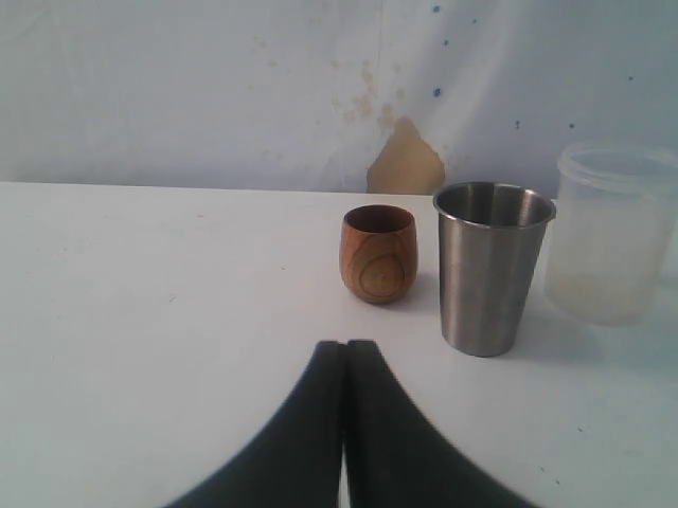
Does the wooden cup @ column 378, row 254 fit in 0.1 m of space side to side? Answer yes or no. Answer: yes
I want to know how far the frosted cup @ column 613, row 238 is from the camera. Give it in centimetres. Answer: 42.9 cm
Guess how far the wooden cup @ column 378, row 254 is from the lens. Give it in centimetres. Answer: 46.0 cm
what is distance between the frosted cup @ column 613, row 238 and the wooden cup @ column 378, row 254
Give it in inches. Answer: 7.5 in
